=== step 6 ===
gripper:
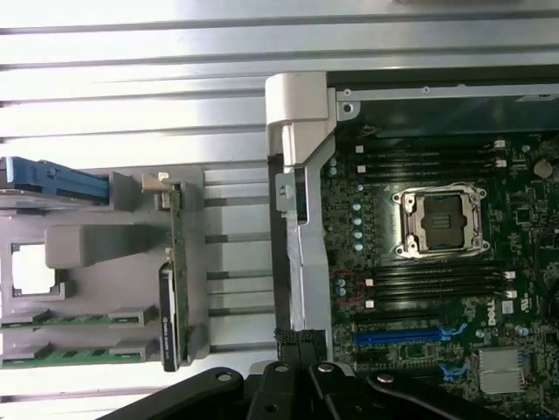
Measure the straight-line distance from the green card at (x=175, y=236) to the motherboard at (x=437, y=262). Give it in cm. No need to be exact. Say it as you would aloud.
Twenty-seven centimetres
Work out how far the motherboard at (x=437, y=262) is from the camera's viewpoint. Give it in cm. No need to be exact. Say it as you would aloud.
Thirty-six centimetres
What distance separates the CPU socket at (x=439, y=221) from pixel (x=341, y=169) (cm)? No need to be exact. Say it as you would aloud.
Twelve centimetres
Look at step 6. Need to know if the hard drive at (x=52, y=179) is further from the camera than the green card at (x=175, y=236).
No
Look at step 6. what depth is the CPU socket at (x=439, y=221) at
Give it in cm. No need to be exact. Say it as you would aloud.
Thirty-six centimetres
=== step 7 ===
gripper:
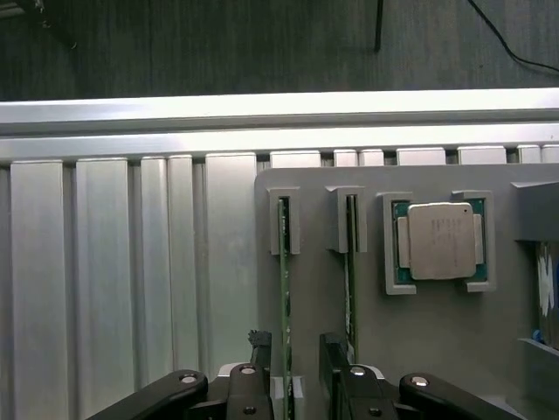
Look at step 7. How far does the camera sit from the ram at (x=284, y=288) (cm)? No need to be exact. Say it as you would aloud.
Eighteen centimetres
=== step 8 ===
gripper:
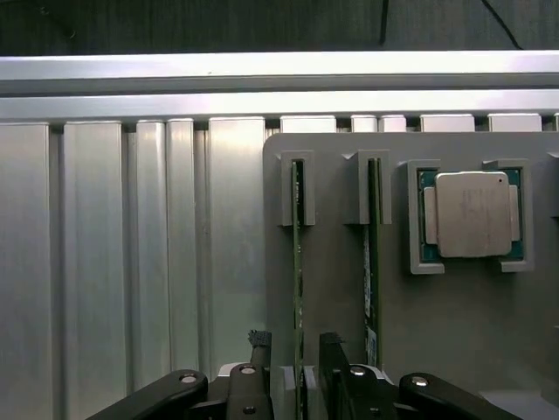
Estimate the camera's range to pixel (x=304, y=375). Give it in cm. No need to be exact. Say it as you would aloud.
Seventeen centimetres
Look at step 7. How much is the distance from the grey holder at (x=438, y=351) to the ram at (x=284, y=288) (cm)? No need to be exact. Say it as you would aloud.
Eleven centimetres
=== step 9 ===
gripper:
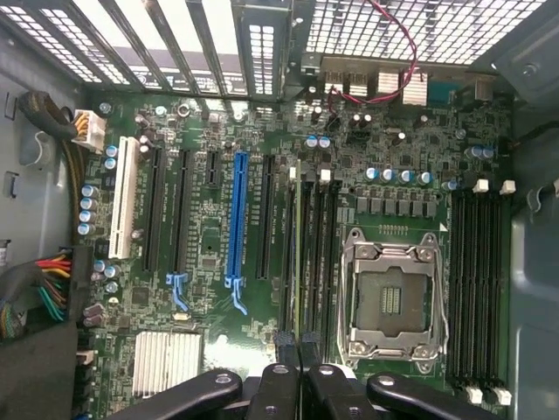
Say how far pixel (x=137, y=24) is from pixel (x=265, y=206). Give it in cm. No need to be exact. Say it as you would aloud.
Fourteen centimetres
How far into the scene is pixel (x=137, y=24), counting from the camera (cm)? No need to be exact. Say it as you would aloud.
Seventeen centimetres
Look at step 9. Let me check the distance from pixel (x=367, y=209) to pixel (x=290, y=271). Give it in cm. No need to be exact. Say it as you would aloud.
Seven centimetres
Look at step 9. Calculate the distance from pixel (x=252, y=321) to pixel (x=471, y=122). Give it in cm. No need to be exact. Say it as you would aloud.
Twenty-three centimetres
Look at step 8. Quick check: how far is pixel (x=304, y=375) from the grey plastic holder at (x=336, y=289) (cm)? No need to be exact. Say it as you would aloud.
Five centimetres
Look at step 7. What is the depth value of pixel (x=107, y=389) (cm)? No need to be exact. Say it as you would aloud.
Twenty-one centimetres
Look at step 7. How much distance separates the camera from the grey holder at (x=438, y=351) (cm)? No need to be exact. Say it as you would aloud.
Twenty-one centimetres
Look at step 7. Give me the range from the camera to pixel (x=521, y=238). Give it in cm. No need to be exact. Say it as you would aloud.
Twenty-one centimetres
